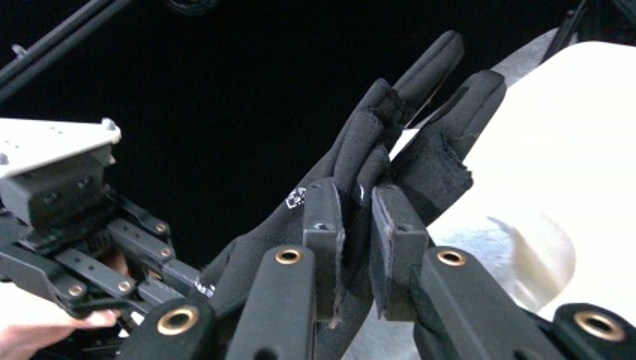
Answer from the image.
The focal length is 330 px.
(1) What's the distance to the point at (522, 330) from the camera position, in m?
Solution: Estimated at 0.049 meters.
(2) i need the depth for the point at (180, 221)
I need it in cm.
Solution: The point at (180, 221) sits about 103.0 centimeters away.
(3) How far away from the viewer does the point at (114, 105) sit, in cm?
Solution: Somewhere near 80.1 centimeters.
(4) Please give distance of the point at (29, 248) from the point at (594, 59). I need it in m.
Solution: Straight line: 0.563 meters.
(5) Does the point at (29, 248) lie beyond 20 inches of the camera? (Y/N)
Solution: N
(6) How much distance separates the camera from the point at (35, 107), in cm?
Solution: It's about 73.5 centimeters away.
